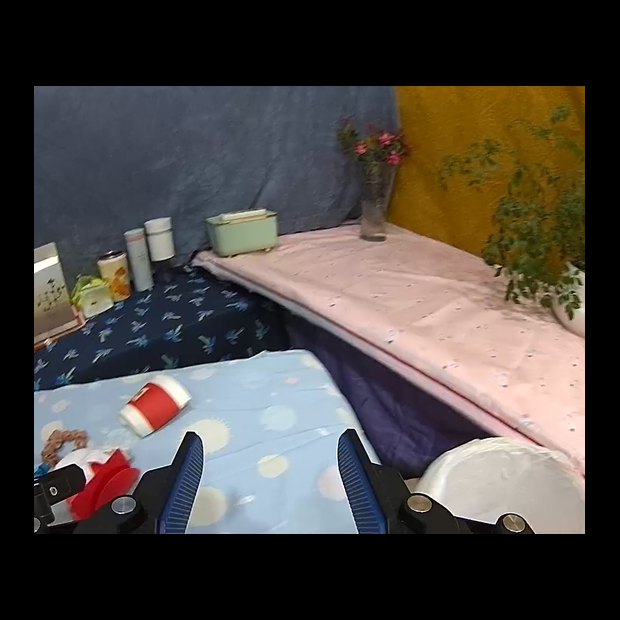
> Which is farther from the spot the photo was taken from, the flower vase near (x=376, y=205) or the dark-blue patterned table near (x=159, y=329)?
the flower vase
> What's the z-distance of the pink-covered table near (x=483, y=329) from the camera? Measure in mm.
575 millimetres
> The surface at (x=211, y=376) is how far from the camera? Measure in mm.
502 millimetres
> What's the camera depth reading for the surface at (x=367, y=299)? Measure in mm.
679 millimetres
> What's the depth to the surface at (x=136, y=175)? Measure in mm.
832 millimetres
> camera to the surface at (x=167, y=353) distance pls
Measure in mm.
700 millimetres
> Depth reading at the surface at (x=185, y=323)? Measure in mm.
741 millimetres
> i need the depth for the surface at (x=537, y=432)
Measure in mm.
335 millimetres
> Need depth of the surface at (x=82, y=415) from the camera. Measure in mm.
402 millimetres
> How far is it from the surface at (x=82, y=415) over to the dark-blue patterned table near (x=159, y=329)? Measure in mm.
333 millimetres
